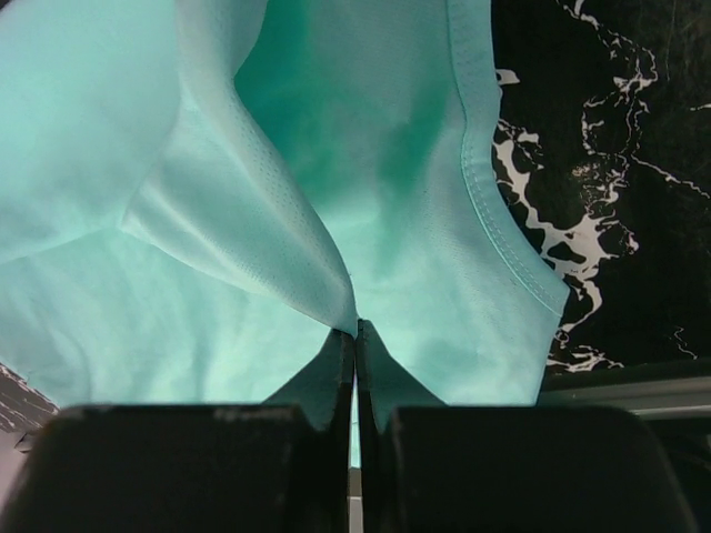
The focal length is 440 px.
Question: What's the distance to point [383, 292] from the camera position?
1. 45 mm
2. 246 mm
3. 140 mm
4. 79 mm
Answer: 2

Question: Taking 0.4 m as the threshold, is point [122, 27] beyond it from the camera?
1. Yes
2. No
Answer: 2

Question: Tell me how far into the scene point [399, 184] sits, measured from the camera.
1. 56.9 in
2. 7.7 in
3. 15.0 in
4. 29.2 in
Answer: 2

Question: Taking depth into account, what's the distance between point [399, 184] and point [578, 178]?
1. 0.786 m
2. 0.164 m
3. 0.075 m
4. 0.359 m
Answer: 3

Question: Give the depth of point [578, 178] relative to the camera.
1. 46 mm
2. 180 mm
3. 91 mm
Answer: 2

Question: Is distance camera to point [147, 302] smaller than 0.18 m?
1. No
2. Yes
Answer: 1

